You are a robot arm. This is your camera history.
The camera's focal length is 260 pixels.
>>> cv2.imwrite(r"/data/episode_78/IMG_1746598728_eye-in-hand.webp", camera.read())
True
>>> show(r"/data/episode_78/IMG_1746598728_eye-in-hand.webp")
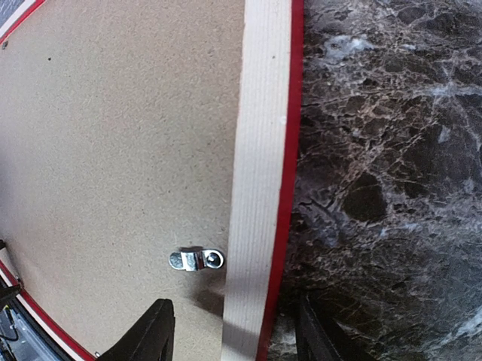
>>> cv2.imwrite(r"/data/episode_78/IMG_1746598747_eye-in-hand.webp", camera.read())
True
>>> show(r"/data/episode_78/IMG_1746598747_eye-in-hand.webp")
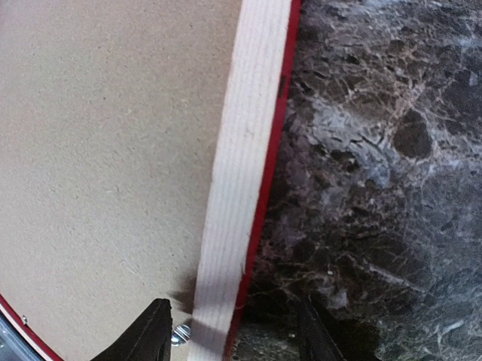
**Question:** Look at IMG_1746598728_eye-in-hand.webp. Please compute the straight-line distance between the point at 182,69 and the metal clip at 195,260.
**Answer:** Approx. 75 mm.

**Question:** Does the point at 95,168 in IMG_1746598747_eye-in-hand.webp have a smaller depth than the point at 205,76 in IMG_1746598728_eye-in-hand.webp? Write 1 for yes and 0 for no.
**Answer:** 0

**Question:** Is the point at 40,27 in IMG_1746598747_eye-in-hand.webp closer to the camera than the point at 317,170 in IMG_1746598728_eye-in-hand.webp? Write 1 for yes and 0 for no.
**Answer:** 0

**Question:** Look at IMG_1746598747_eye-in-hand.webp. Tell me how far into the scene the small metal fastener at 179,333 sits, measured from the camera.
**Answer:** Approx. 114 mm.

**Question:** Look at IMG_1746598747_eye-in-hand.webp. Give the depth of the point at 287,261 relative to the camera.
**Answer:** Approx. 96 mm.

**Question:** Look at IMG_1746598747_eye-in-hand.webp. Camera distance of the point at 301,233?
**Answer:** Approx. 93 mm.

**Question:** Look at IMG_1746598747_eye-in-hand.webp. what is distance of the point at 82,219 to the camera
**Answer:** Approx. 125 mm.

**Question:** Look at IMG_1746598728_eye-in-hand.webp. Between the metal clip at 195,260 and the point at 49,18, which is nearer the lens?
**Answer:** The metal clip at 195,260.

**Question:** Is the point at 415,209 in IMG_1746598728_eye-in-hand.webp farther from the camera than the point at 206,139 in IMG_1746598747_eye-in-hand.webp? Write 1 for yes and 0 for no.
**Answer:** 0

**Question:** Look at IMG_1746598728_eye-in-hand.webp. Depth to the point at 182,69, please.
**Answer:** Approx. 93 mm.

